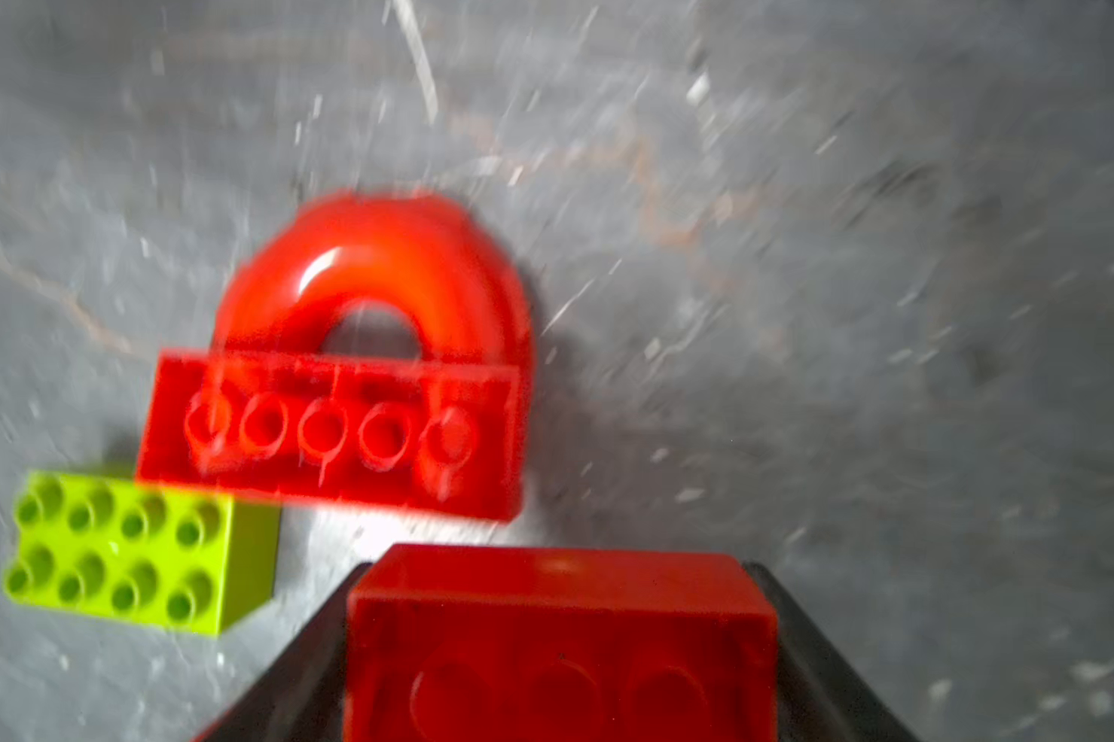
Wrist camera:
longest dimension the green brick
Answer in mm. -> 69
Quick one: depth of the green brick? Answer in mm. -> 129
